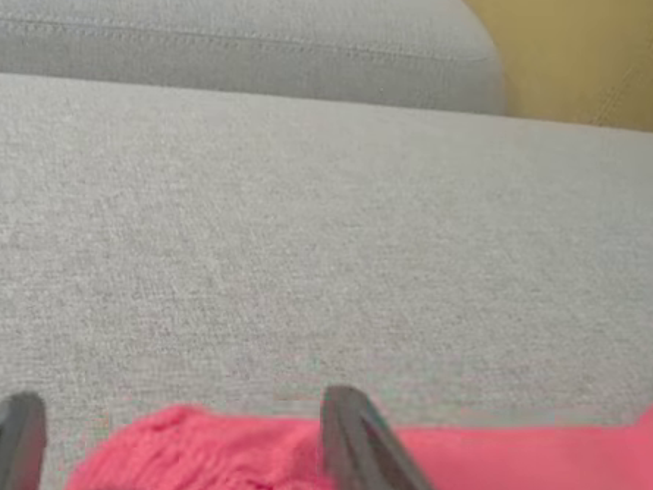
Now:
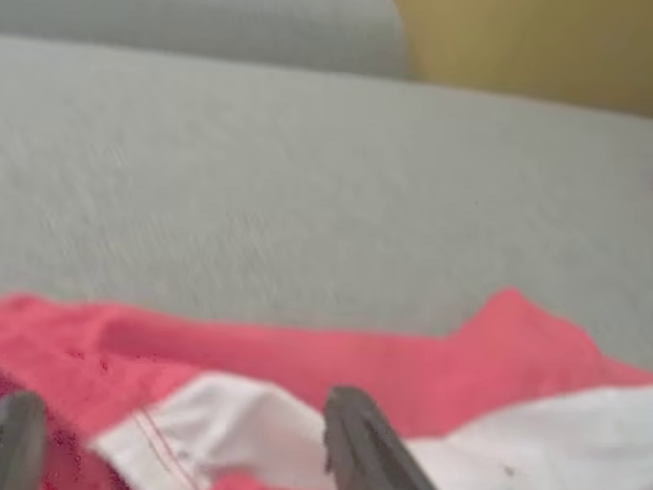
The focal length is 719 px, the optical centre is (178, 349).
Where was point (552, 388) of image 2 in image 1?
out of view
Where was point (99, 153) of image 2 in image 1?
[217, 206]
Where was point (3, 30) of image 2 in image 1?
[89, 74]
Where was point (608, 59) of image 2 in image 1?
out of view
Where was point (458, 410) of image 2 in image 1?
out of view
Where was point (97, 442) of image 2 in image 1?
out of view
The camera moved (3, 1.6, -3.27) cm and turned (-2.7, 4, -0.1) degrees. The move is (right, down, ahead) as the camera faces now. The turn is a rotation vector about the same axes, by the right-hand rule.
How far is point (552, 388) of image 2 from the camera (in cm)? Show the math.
Same point in image 1: out of view, so can't triangulate
Depth: about 23.6 cm
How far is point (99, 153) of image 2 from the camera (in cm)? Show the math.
Same point in image 1: (217, 206)
Lens distortion: small
With the camera's turn undone = (217, 206) rotated by (2.7, -4, 0.1) degrees = (167, 171)
Shift in x = 167 - 99 = 68 px
Pixels from centre = 167 - 178 = -11 px
Depth = (focal length * move right - pixels from centre * move ahead) / shift = (719 * 3 - (-11) * (-3.27)) / 68 = (2157 - 35.97) / 68 = 2121.03 / 68 = 31.2 cm
